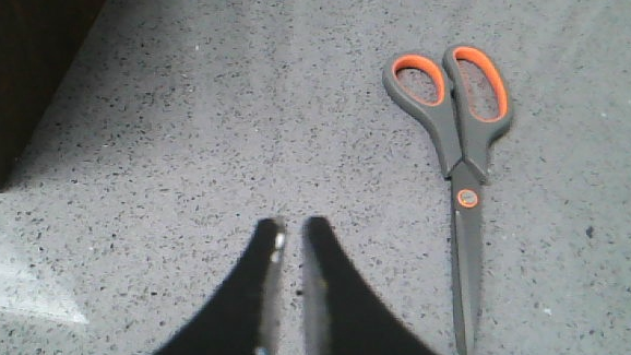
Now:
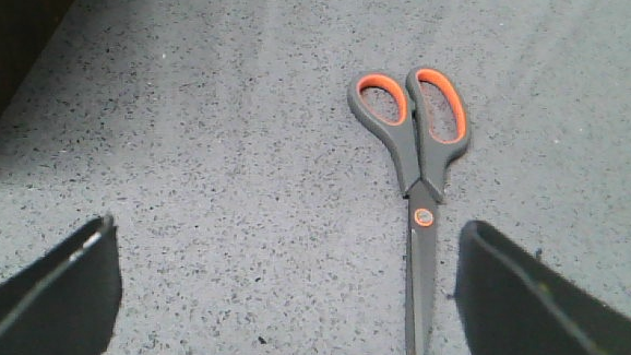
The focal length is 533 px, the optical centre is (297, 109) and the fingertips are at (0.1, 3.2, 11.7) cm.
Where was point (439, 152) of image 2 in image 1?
[481, 131]
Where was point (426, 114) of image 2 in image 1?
[465, 93]
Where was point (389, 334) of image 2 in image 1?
[436, 318]
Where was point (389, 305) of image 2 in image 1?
[435, 288]
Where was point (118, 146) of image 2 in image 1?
[157, 139]
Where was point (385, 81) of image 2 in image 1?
[421, 61]
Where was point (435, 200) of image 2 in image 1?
[478, 180]
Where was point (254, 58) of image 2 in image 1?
[287, 45]
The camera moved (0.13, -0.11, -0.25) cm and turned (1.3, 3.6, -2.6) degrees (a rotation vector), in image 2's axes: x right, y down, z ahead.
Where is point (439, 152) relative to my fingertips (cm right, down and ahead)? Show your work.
In image 1: (481, 131)
Lens distortion: small
Corrected for the turn = (481, 131) rotated by (-1.3, -3.6, 2.6) degrees = (443, 150)
Disparity in x = 443 − 439 = 4 px, too small to triangulate
Estimated depth ≈ 32.1 cm
Right of the camera = (x − centre x) × depth / focal length = (439 − 297) × 32.1 / 533 = 8.6 cm
Down from the camera = (y − centre y) × depth / focal length = (152 − 109) × 32.1 / 533 = 2.6 cm
Offset = (right, down, depth) − fingertips = (8.6, 2.6, 32.1) − (0.1, 3.2, 11.7) = (8.5, -0.6, 20.4) cm
Would the fingertips close on that exact spot? no
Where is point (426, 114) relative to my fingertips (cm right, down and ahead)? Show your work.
In image 1: (465, 93)
Lens distortion: small
Corrected for the turn = (465, 93) rotated by (-1.3, -3.6, 2.6) degrees = (429, 112)
Disparity in x = 429 − 426 = 3 px, too small to triangulate
Estimated depth ≈ 34.1 cm
Right of the camera = (x − centre x) × depth / focal length = (426 − 297) × 34.1 / 533 = 8.3 cm
Down from the camera = (y − centre y) × depth / focal length = (114 − 109) × 34.1 / 533 = 0.3 cm
Offset = (right, down, depth) − fingertips = (8.3, 0.3, 34.1) − (0.1, 3.2, 11.7) = (8.2, -2.9, 22.4) cm
Would the fingertips close on that exact spot? no
